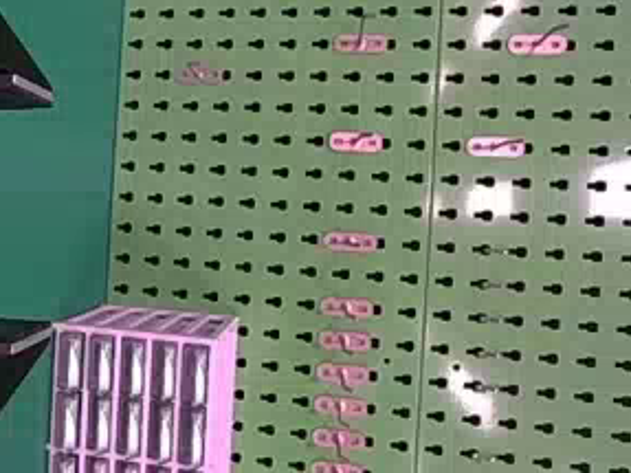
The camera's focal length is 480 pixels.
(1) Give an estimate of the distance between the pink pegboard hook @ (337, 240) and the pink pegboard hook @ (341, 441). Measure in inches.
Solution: About 11.8 inches.
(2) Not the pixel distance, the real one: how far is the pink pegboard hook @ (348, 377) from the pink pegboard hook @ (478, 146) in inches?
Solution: About 15.3 inches.
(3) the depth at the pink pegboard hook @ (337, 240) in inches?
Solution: About 28.1 inches.
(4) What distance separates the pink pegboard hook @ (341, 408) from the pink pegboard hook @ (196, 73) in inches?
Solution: About 22.1 inches.
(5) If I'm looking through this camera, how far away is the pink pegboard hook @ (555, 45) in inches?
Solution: About 26.4 inches.
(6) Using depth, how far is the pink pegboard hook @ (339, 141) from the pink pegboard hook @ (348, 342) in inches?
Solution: About 11.8 inches.
